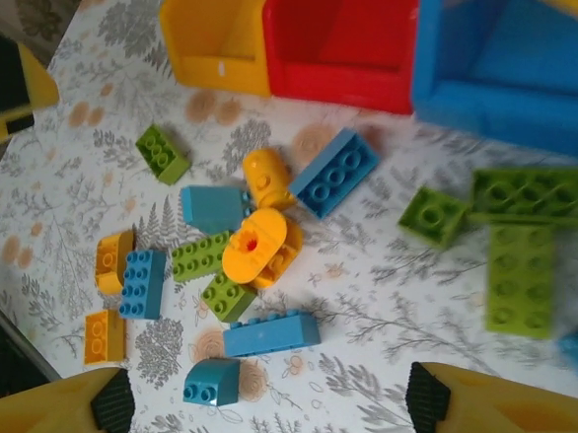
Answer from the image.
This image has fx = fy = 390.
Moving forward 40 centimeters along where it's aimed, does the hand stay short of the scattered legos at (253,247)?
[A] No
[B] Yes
[A] No
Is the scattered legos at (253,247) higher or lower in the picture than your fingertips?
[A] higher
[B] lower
[A] higher
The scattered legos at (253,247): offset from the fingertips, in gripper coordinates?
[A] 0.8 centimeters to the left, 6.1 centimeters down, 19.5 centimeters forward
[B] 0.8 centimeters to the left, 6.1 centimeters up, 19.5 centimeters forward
[A] 0.8 centimeters to the left, 6.1 centimeters down, 19.5 centimeters forward
